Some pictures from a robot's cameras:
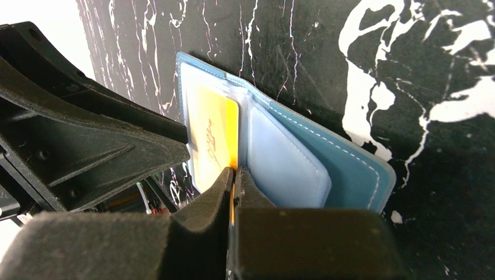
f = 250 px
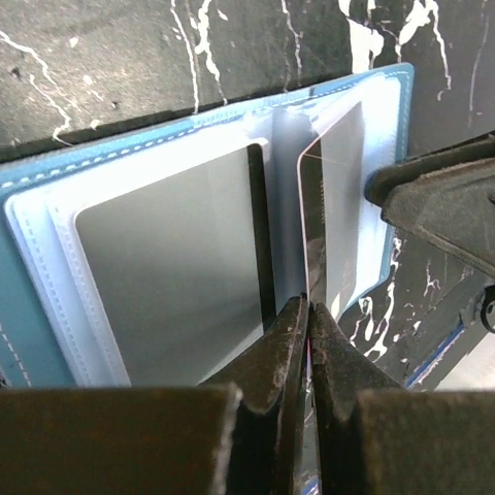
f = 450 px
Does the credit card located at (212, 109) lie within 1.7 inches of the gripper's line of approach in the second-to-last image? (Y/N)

Y.

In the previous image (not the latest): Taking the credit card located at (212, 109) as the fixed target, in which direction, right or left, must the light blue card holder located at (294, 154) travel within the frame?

Left.

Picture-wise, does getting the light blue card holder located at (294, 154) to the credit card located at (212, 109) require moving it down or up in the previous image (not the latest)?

Up.

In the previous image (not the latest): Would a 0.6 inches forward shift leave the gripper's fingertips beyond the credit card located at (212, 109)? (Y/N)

N.

